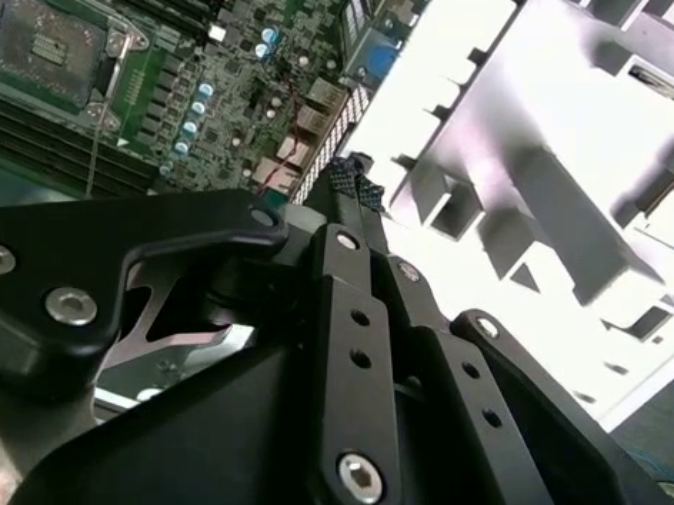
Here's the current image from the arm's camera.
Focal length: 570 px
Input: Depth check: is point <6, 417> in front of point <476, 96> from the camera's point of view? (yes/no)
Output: Yes
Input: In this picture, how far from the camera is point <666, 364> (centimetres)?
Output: About 49.4 cm.
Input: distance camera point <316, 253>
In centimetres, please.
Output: 11.4 cm.
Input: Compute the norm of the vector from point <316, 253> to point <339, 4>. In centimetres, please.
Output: Estimated: 23.8 cm.
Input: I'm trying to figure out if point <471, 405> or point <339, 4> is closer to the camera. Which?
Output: Point <471, 405>, by the look of it.
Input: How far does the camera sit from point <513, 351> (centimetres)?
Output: Roughly 11.3 cm from the viewpoint.
